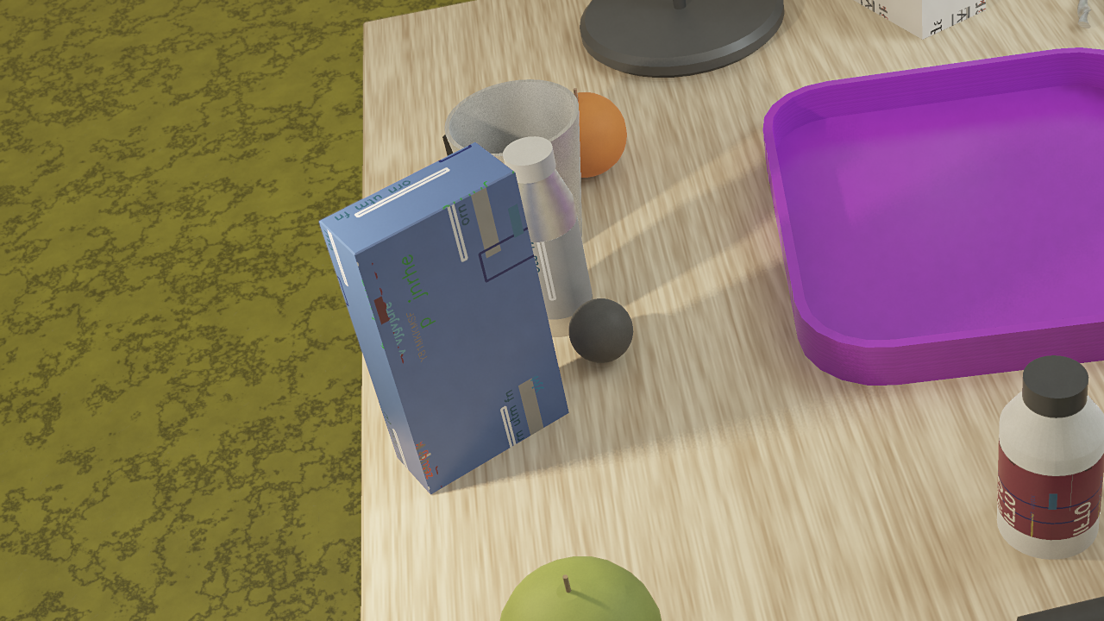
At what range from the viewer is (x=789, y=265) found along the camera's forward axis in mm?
945

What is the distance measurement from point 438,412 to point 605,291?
0.615ft

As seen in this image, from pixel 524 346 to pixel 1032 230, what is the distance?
34.4 centimetres

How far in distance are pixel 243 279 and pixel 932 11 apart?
55.15 inches

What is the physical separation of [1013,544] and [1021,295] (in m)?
0.198

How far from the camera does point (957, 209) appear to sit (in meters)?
1.002

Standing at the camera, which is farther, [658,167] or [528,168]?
[658,167]

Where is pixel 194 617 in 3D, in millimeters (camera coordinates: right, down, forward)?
(-425, 364, 1820)

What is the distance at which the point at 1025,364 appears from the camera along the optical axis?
0.882 m

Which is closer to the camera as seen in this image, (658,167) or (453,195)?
(453,195)

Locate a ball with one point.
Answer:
(600, 330)

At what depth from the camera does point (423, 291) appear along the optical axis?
2.660ft

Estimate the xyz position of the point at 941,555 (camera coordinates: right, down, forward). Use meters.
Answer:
(0.202, 0.127, 0.793)

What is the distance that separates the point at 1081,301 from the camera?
916 millimetres

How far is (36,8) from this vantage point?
10.424 ft

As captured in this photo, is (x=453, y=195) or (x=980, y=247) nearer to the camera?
(x=453, y=195)

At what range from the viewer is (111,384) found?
7.165 feet

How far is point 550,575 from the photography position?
730 mm
